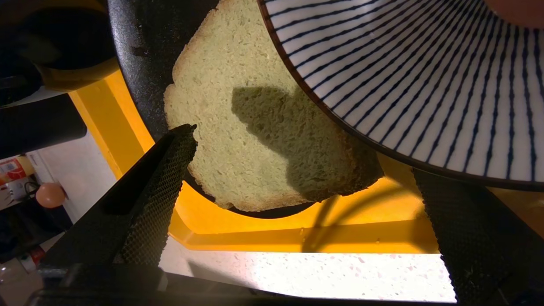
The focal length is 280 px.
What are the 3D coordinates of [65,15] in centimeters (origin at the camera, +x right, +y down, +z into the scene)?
(-15.5, -10.3, 20.9)

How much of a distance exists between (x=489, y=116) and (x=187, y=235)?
30.7 centimetres

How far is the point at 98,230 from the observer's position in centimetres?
6.9

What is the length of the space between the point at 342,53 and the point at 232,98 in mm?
74

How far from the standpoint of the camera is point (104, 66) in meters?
0.237

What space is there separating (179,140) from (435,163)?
8.4 centimetres

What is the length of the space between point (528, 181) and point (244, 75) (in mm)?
112

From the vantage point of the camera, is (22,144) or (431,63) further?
(22,144)

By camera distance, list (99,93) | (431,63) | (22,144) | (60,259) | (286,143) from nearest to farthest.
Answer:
(60,259)
(431,63)
(286,143)
(99,93)
(22,144)

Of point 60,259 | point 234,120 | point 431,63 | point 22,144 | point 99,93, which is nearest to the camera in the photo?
point 60,259

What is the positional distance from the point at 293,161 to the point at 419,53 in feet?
0.225

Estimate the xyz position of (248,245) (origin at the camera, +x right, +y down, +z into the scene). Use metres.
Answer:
(-0.020, 0.077, 0.233)

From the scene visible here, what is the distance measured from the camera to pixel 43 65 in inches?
8.34

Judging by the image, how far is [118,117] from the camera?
308 mm

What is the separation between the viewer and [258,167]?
6.03 inches

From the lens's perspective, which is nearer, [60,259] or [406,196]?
[60,259]

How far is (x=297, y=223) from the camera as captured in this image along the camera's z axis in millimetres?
202

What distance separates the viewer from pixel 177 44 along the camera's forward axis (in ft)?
0.604

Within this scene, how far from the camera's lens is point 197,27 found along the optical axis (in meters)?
0.166

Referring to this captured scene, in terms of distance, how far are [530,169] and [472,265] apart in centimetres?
3.2

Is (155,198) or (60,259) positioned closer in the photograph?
(60,259)

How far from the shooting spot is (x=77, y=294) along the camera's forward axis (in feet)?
0.175

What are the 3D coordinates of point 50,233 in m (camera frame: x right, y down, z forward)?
(-0.690, 0.251, 0.870)
